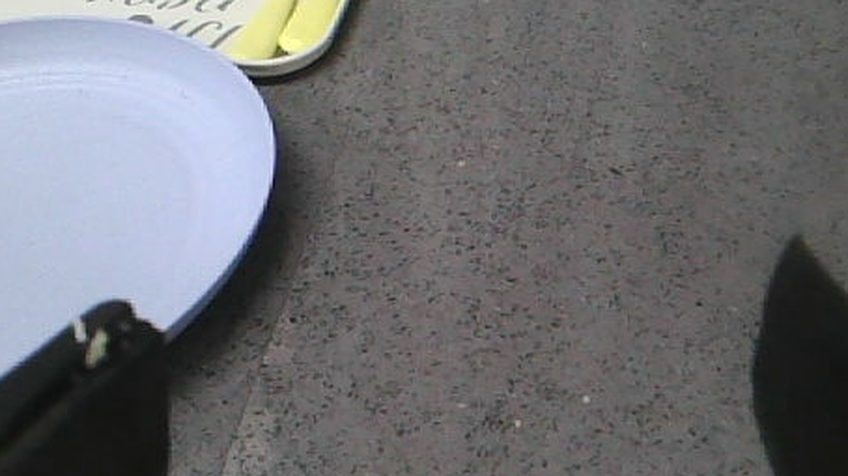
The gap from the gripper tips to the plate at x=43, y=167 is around 0.335 m.
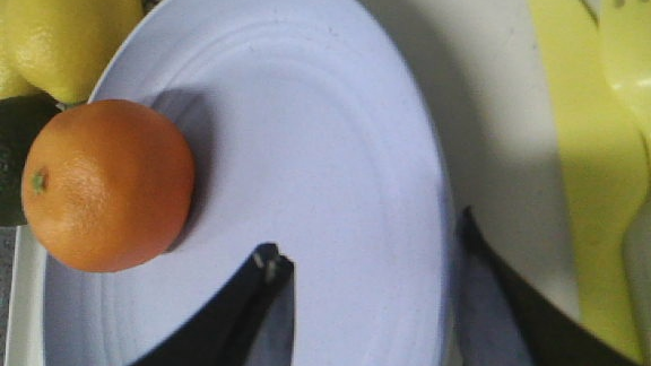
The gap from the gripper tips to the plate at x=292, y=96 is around 0.131 m.
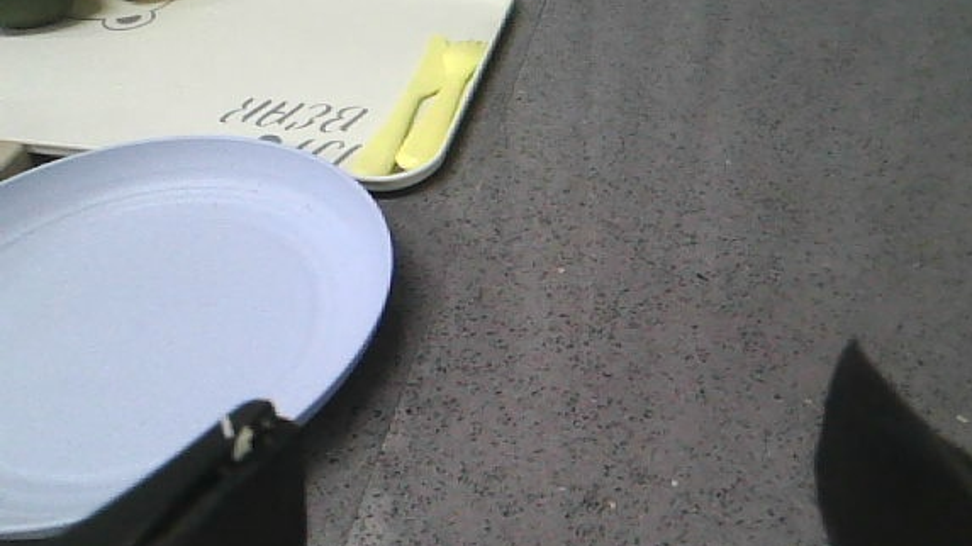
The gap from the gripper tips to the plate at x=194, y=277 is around 0.328 m.
